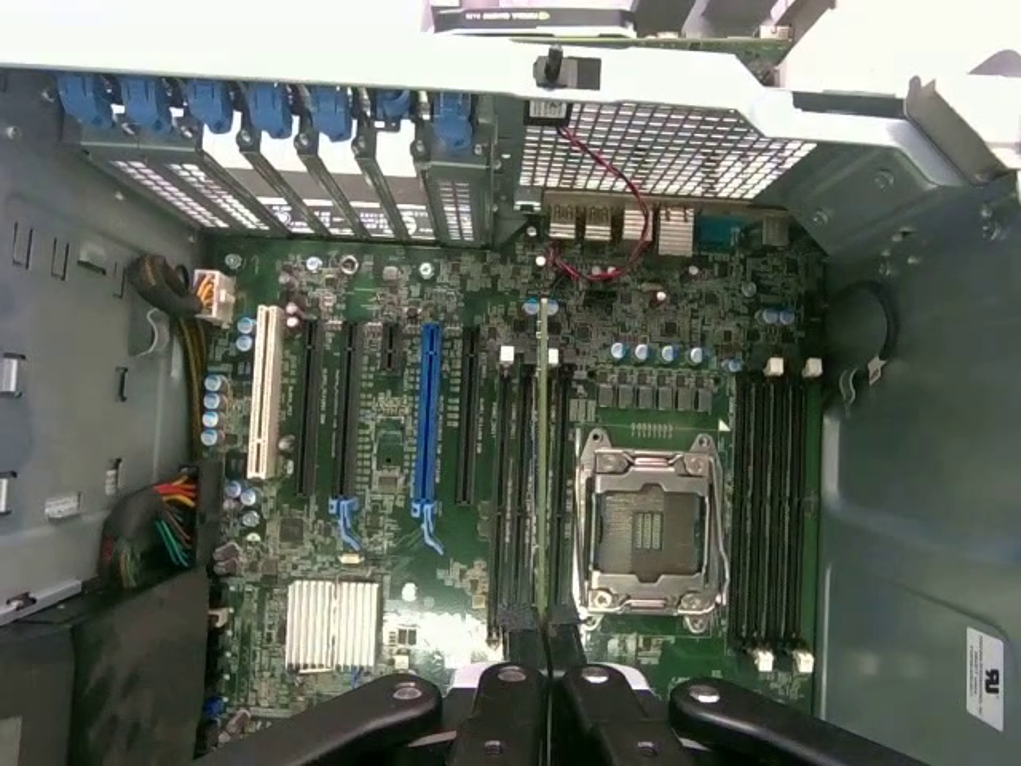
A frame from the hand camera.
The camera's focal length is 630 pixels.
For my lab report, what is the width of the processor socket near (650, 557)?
7.3 centimetres
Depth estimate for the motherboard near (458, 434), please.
32.4 centimetres
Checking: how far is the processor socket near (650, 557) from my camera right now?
32.3 centimetres
